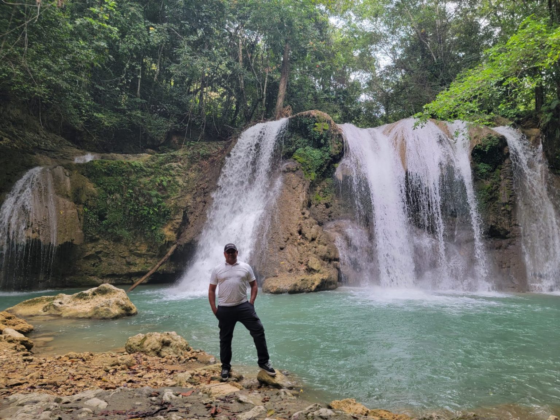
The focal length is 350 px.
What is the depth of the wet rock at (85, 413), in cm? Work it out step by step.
Endpoints: (77, 415), (93, 412)
Physical size ≈ 11.7 cm
Apparent size = √((93 - 77)² + (415 - 412)²) = 16 px
Distance = focal length · physical size / apparent size = 350 · 11.7 / 16 = 255.9 cm
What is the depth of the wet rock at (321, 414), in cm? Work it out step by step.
Endpoints: (308, 414), (336, 414)
Physical size ≈ 21.0 cm
Apparent size = 336 - 308 = 28 px
Distance = focal length · physical size / apparent size = 350 · 21.0 / 28 = 262.5 cm
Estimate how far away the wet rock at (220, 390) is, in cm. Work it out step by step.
Endpoints: (201, 392), (239, 388)
Physical size ≈ 35.2 cm
Apparent size = √((239 - 201)² + (392 - 388)²) = 38 px
Distance = focal length · physical size / apparent size = 350 · 35.2 / 38 = 324.2 cm
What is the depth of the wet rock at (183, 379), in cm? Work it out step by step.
Endpoints: (176, 382), (191, 374)
Physical size ≈ 17.8 cm
Apparent size = √((191 - 176)² + (382 - 374)²) = 17 px
Distance = focal length · physical size / apparent size = 350 · 17.8 / 17 = 366.5 cm
